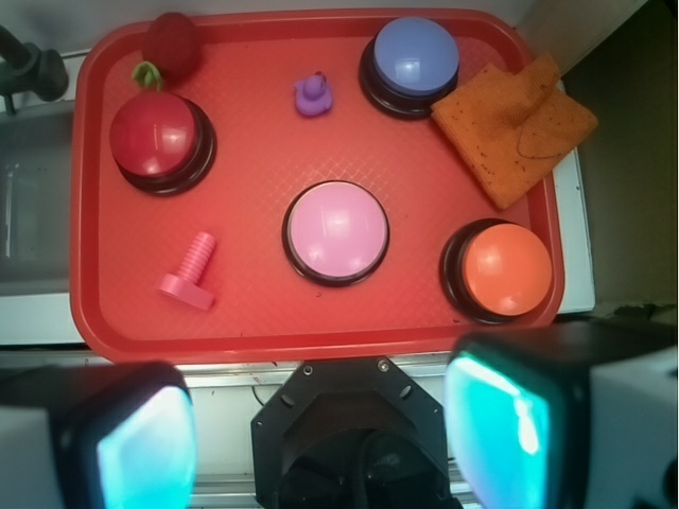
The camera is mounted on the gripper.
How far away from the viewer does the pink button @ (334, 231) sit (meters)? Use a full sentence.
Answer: Along the camera's viewing axis, the pink button @ (334, 231) is 0.255 m out.
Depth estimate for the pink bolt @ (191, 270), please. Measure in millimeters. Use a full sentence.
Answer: The estimated depth of the pink bolt @ (191, 270) from the camera is 265 mm.
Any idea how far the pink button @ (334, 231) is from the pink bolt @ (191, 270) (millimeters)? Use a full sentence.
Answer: The direct distance between the pink button @ (334, 231) and the pink bolt @ (191, 270) works out to 113 mm.
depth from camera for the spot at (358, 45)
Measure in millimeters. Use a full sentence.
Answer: The camera sees the spot at (358, 45) at a depth of 306 mm.
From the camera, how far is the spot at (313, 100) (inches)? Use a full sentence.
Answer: From the lens, the spot at (313, 100) is about 11.2 in away.
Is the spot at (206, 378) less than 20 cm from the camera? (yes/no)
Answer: No
